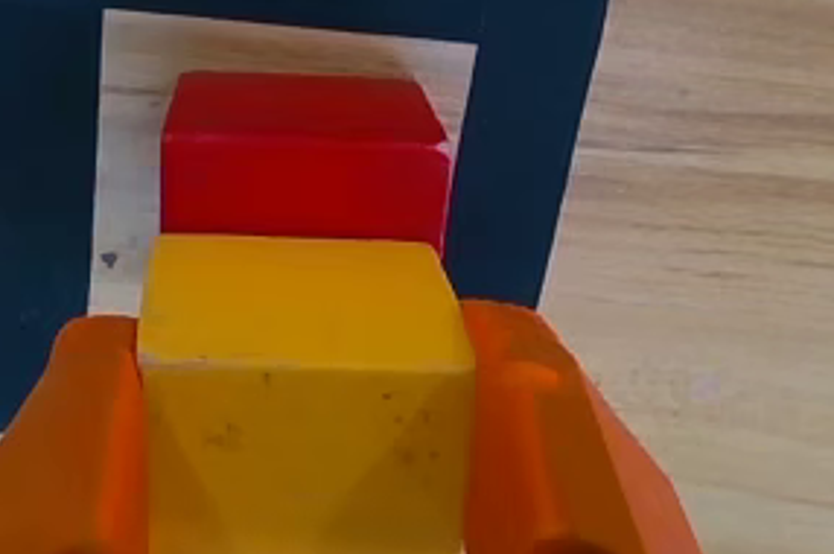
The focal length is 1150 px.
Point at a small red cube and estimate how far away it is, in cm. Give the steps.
Location: (301, 155)
Opposite edges: (161, 146), (449, 168)
Span in pixels = sqrt((449 - 161)**2 + (168 - 146)**2) = 289 px
Real span ~ 3.9 cm
Depth = focal length * real span / span in pixels = 1150 * 3.9 / 289 = 15.5 cm
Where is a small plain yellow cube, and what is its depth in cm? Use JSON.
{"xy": [295, 406], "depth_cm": 13.1}
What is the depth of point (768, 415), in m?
0.218
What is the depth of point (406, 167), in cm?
15.3
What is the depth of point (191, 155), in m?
0.154
